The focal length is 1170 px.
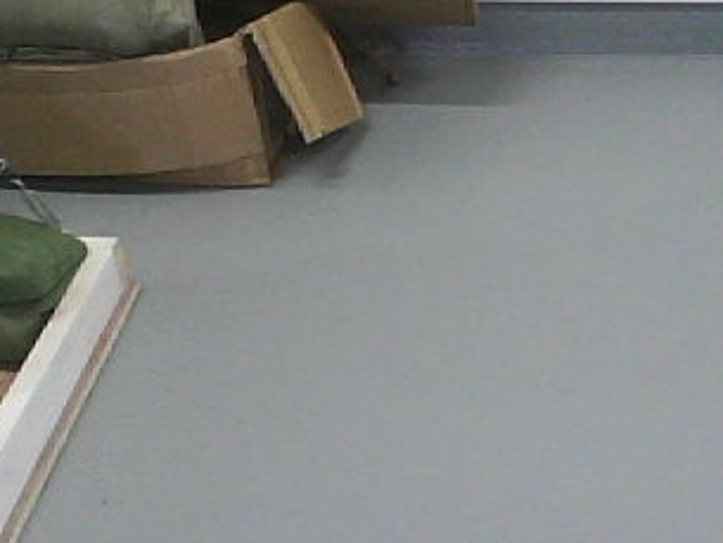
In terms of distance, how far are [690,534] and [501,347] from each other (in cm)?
41.6

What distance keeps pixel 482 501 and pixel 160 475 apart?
0.40 meters

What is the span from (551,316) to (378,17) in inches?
30.01

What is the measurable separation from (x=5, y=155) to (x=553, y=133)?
948mm

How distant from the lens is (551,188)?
6.496ft

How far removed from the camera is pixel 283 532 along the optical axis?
136.2cm

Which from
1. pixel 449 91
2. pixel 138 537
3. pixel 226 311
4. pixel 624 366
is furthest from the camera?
pixel 449 91

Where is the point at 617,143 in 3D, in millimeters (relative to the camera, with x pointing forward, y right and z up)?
(2099, 460, 231)

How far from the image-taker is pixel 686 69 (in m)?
2.33

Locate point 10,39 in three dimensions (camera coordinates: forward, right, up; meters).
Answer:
(1.881, -0.531, 0.352)

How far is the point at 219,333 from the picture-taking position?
170.0 centimetres

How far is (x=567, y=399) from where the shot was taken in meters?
1.52

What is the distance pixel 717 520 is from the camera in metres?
1.32

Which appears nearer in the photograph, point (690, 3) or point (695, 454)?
point (695, 454)

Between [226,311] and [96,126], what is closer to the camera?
[226,311]

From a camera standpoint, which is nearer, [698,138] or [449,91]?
[698,138]

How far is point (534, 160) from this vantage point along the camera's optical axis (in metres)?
2.07

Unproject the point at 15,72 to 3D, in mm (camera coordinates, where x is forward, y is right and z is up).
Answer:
(1918, -536, 309)

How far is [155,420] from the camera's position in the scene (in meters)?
1.55

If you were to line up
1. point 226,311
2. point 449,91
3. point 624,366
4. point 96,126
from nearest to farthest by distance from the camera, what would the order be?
point 624,366 → point 226,311 → point 96,126 → point 449,91

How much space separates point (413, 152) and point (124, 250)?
21.35 inches

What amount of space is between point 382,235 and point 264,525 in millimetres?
641

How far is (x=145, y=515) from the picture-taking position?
1.40 m
